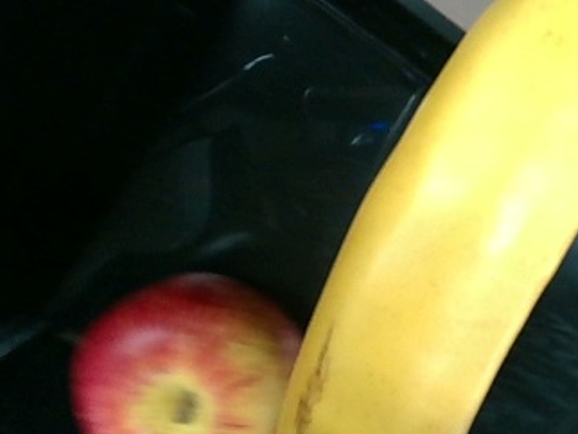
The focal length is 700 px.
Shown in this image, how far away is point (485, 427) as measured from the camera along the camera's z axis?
26.9 centimetres

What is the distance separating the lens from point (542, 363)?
0.26m

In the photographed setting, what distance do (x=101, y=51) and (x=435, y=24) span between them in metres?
0.13

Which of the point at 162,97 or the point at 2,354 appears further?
the point at 2,354

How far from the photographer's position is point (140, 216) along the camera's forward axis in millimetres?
280

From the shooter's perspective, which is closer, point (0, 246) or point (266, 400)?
point (266, 400)

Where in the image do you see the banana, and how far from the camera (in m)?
(449,334), 0.114 m

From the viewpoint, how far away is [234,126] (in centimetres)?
26.8

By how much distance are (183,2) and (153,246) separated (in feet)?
0.30

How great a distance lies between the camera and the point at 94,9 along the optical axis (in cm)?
24.1

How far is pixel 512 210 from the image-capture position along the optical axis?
0.11 m

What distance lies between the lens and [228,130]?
269 millimetres

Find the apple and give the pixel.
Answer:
(182, 379)

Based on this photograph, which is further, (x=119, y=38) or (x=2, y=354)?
(x=2, y=354)

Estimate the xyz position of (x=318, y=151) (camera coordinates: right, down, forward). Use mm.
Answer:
(12, -24, 264)

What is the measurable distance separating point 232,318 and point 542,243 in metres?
0.13

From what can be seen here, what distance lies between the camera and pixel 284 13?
0.849 ft

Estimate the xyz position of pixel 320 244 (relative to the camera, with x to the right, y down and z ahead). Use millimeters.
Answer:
(13, 11, 270)

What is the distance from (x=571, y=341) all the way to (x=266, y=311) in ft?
0.40
